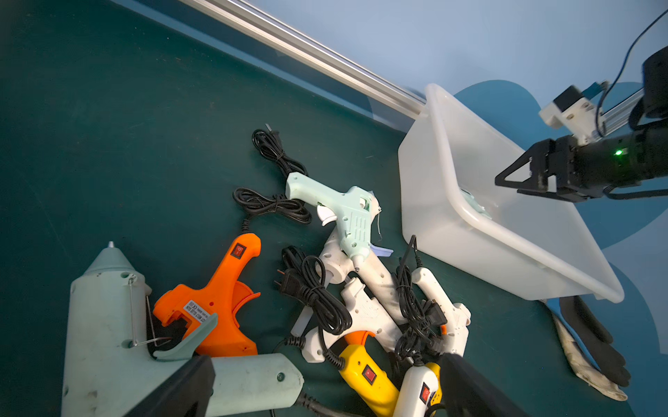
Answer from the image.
What's the z-distance of point <475, 160> from the camera? 19.5 in
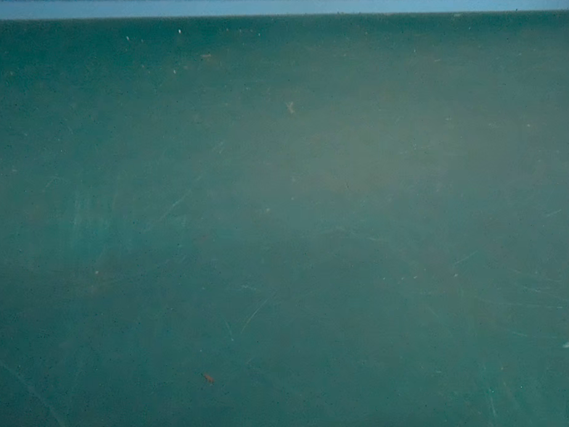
What's the z-distance of point <347, 410> from the camera? 5.9 in
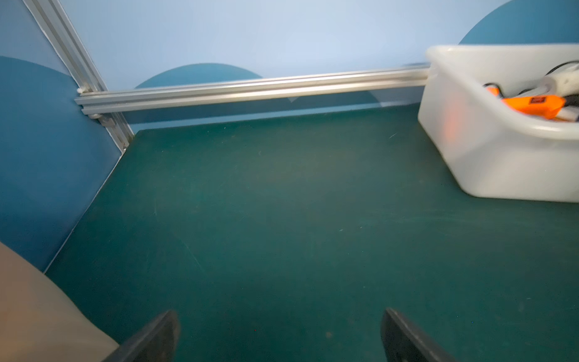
What's the z-distance of point <523, 124> from the camera? 8.6 in
